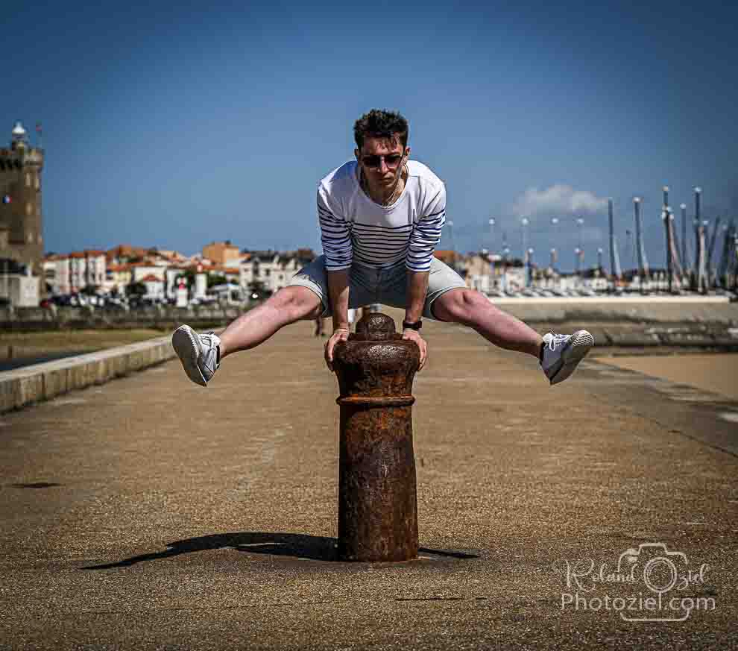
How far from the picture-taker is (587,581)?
5.41 metres

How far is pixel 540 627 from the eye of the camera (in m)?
4.55

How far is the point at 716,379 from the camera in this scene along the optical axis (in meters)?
27.3

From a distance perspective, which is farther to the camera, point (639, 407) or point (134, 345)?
point (134, 345)

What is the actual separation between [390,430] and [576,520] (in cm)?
193

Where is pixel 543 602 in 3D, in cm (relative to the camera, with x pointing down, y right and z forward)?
(114, 72, 495)

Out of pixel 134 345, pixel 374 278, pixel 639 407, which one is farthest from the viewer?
pixel 134 345

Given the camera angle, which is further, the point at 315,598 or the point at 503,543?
the point at 503,543

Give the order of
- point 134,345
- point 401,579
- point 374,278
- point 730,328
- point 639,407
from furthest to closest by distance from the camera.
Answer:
point 730,328
point 134,345
point 639,407
point 374,278
point 401,579

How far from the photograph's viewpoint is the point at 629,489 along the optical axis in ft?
27.6

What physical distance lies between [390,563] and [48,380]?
10536mm

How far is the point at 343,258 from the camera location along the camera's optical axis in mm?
6141

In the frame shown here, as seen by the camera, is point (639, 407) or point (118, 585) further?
point (639, 407)

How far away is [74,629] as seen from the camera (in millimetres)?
4664

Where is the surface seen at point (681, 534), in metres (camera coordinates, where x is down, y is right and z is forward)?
(1.16, 1.74, 6.69)

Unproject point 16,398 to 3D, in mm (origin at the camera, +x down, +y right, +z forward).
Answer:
(855, -4132, 14109)

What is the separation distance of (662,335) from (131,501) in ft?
117

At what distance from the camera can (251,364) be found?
2302 cm

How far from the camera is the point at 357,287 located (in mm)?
6469

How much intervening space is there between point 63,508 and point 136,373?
43.4ft

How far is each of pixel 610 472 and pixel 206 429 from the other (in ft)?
15.5

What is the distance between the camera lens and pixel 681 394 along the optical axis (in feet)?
52.0

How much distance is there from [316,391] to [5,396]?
4.41m
